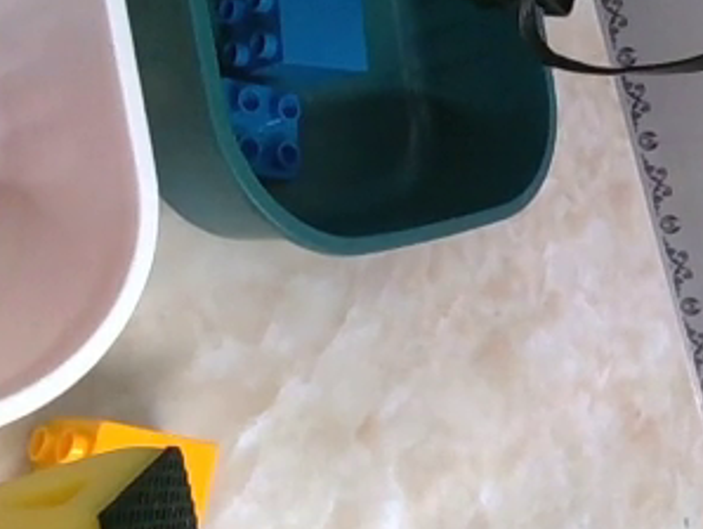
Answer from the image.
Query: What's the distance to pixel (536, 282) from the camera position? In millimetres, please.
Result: 453
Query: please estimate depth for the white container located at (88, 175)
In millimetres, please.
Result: 251
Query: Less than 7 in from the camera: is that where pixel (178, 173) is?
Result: No.
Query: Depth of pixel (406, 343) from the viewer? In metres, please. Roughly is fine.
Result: 0.39
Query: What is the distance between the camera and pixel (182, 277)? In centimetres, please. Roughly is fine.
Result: 32
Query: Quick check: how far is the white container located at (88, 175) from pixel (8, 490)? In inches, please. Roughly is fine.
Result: 7
